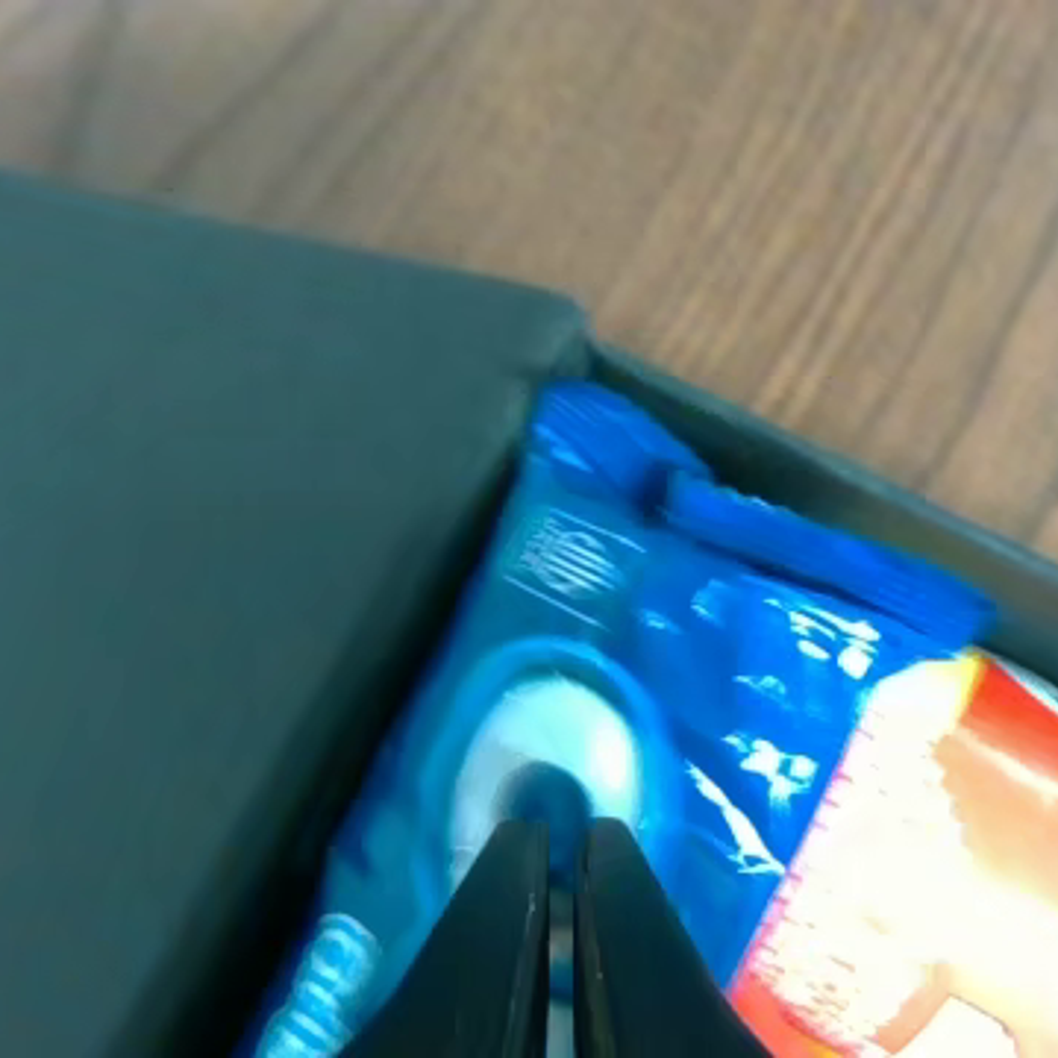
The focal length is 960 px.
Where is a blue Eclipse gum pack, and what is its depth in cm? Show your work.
Position in the image: (683, 627)
Edges: (409, 710), (776, 882)
Size in the image = √((776 − 409)² + (882 − 710)²) = 405 px
Actual size ≈ 4.4 cm
Distance from the camera = focal length × actual size / size in the image = 960 × 4.4 / 405 = 10.4 cm
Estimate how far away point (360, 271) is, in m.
0.147
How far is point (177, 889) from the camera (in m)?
0.113
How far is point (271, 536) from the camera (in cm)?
13.1
